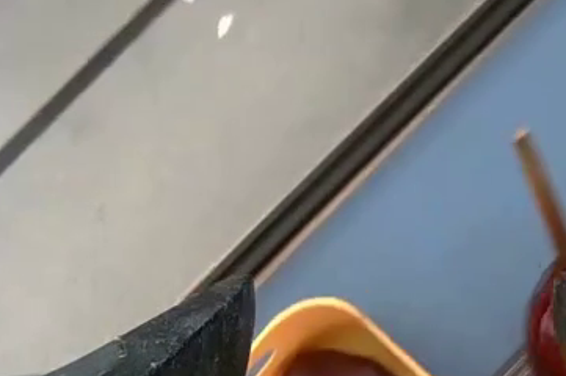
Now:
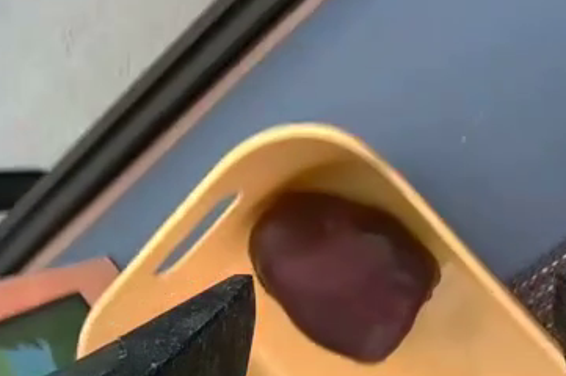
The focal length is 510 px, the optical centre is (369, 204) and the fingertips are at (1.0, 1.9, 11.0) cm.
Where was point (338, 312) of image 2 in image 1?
out of view
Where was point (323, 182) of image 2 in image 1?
[330, 343]
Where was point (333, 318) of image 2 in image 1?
out of view
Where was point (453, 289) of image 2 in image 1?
out of view
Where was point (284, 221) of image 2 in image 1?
[303, 370]
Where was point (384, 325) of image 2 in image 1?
out of view
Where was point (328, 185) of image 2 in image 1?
[334, 345]
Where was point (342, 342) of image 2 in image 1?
out of view
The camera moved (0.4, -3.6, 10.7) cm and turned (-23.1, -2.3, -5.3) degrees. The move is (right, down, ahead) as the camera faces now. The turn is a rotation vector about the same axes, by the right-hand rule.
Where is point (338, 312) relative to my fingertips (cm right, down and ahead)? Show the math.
Match in image 1: out of view, so can't triangulate
Estimated depth: about 18.6 cm
Right of the camera = (x - centre x) * depth / focal length = (338 - 369) * 18.6 / 510 = -1.1 cm
Down from the camera = (y - centre y) * depth / focal length = (312 - 204) * 18.6 / 510 = 3.9 cm
Offset = (right, down, depth) - fingertips = (-1.1, 3.9, 18.6) - (1.0, 1.9, 11.0) = (-2.1, 2.0, 7.6) cm
Is that point where the fingertips would close? no
